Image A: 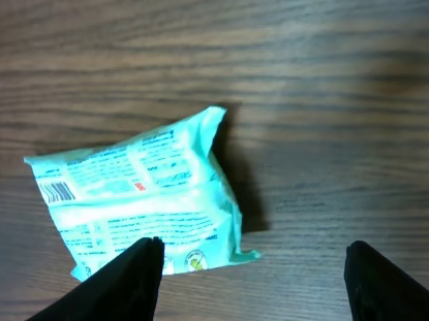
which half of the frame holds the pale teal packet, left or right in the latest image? Left
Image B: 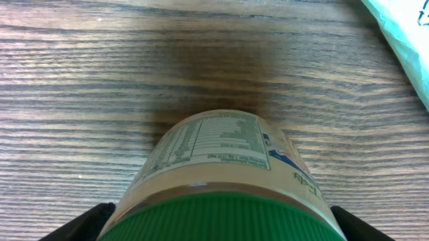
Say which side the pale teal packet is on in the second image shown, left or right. Right
